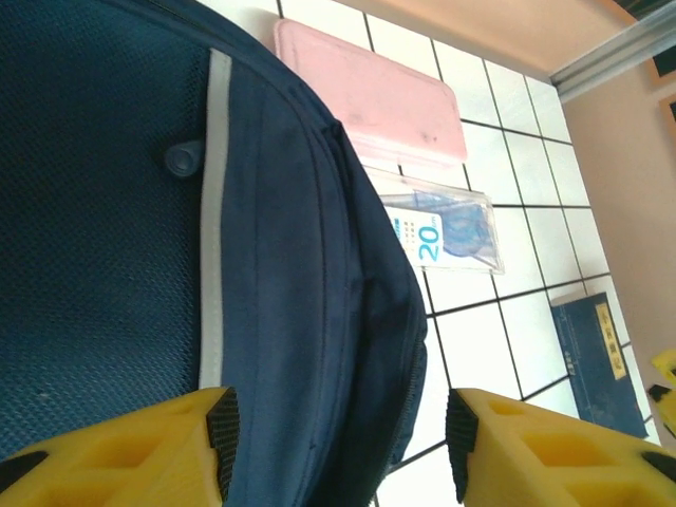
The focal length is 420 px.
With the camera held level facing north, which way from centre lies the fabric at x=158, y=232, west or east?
west

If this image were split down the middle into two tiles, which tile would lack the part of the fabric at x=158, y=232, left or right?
right

